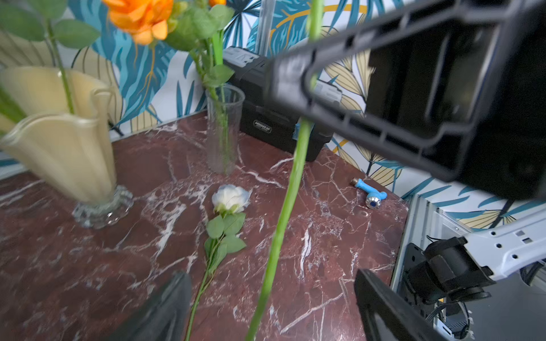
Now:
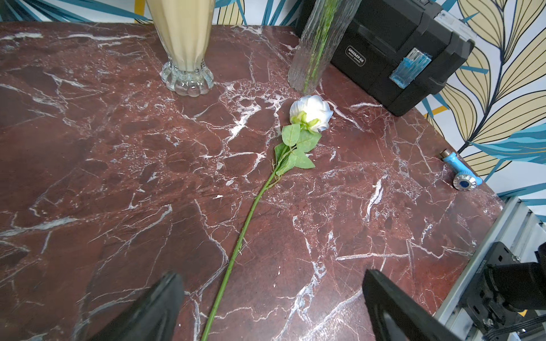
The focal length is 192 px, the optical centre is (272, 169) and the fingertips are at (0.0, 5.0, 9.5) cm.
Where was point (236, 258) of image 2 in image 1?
out of view
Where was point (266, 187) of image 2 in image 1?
[201, 290]
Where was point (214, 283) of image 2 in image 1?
out of view
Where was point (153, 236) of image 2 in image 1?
out of view
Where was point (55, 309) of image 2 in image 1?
out of view
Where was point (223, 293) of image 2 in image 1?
out of view
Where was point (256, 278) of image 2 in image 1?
out of view
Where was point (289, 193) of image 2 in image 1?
[226, 285]
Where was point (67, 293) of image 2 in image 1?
out of view
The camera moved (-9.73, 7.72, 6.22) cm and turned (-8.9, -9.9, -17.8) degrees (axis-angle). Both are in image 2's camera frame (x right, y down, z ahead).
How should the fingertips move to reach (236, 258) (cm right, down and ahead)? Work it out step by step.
In image 1: out of view, so can't triangulate
Depth by eye ≈ 25.4 cm
Right of the camera ≈ -4.8 cm
Down from the camera ≈ 11.0 cm
From the fingertips = (right, down, depth) − fingertips = (-4.8, 11.0, 25.4) − (0.0, 5.0, 9.5) = (-4.8, 6.0, 15.9) cm
Would closing now pinch that exact spot? no
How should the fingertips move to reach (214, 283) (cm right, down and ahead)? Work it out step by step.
In image 1: out of view, so can't triangulate
Depth by eye ≈ 23.4 cm
Right of the camera ≈ -7.2 cm
Down from the camera ≈ 13.0 cm
From the fingertips = (right, down, depth) − fingertips = (-7.2, 13.0, 23.4) − (0.0, 5.0, 9.5) = (-7.2, 8.0, 13.9) cm
Would closing now pinch that exact spot? no
